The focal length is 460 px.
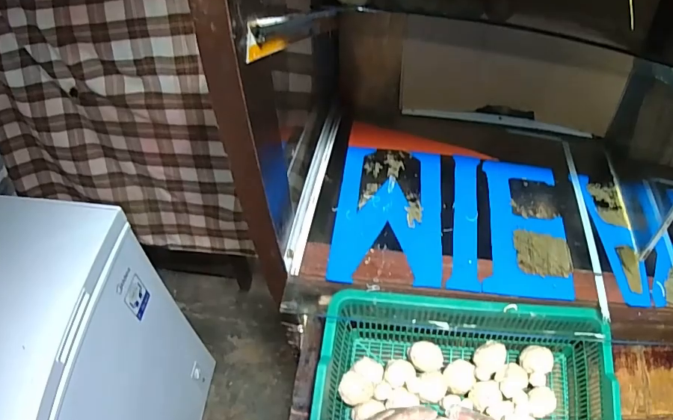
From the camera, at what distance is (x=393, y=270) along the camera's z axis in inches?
23.07

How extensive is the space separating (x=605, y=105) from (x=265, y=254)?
2.072 feet

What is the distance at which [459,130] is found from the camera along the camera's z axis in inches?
31.95

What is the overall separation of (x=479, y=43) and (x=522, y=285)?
1.367ft

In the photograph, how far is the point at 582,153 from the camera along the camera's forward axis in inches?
29.27

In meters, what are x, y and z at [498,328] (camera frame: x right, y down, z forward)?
(0.196, 0.144, 0.525)

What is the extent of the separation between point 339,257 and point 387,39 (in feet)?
1.210

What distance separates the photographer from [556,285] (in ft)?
1.825

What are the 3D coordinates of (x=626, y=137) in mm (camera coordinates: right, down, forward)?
(517, -147, 715)

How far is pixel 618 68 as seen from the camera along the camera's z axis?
2.146ft

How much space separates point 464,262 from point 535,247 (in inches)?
4.26

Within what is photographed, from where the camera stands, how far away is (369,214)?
652mm

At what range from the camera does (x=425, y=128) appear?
821 millimetres

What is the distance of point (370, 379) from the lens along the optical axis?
57.5 centimetres

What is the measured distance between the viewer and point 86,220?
0.928m

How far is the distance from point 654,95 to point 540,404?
0.567m

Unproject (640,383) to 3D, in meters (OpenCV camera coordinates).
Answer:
(0.476, 0.270, 0.577)
